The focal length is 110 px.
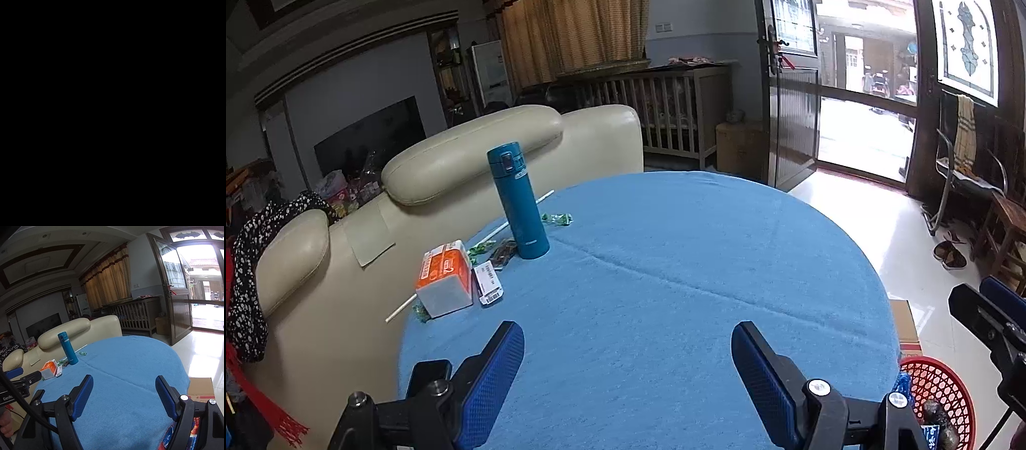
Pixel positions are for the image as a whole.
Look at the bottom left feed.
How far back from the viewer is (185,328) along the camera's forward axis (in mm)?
1803

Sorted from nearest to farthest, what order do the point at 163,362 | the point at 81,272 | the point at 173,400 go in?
the point at 173,400
the point at 163,362
the point at 81,272

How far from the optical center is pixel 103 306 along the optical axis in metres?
2.884

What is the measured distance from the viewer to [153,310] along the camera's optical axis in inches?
85.28

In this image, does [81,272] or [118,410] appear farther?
[81,272]

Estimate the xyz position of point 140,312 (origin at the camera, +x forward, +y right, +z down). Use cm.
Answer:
(219.1, 60.4, -55.0)

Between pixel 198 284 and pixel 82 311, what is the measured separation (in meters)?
4.496

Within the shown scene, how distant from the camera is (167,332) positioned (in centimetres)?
206.5

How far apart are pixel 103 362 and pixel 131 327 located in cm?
208.9

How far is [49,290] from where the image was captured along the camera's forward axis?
374.9 cm

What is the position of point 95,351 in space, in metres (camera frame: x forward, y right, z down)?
(0.773, -0.120, 0.096)

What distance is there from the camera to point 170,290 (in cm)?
134.3

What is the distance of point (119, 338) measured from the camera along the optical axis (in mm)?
886

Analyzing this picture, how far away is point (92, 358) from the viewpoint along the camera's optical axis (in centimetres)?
66.8

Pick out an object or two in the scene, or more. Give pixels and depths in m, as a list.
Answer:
- cardboard box [201, 388]: 0.366 m
- teal flask [68, 348]: 0.640 m
- orange-and-white box [49, 367]: 0.562 m

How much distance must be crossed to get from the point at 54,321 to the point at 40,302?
112.2 centimetres

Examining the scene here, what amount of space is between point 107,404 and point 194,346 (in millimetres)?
1804

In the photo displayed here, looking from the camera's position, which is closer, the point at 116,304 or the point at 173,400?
the point at 173,400
